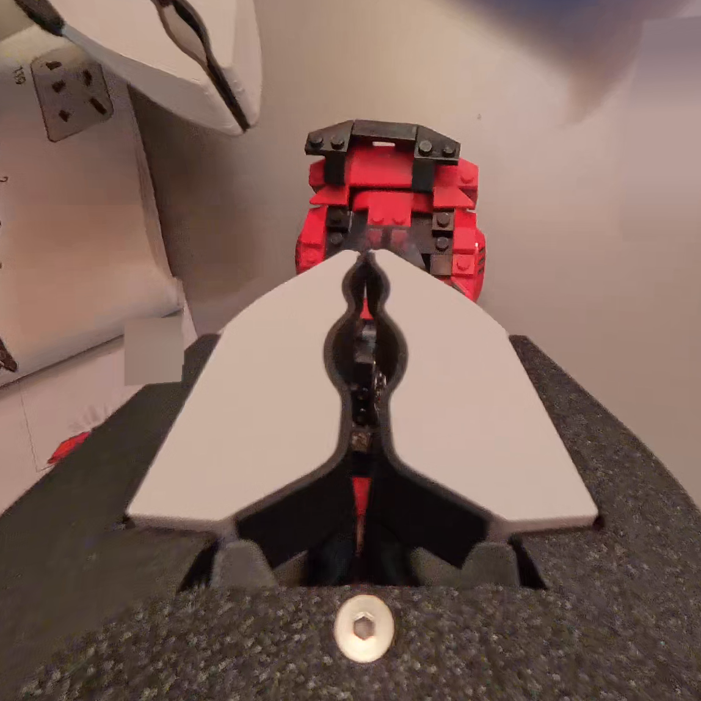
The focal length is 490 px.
**Tell me the distance from the viewpoint to the point at (162,436). Give it in centimeters. Roughly is fine. Return JSON.**
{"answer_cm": 8}

**distance camera the point at (111,252)
Give it in centimeters. Roughly is fine. Return JSON.**
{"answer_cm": 21}

**How far does the camera sit from the point at (168,474), in centimeters? Roughly is fine. Return JSON.**
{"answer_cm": 7}

**Which of the point at (337,455) and the point at (313,625) is the camera farther from? Return JSON.**
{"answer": "point at (337,455)"}

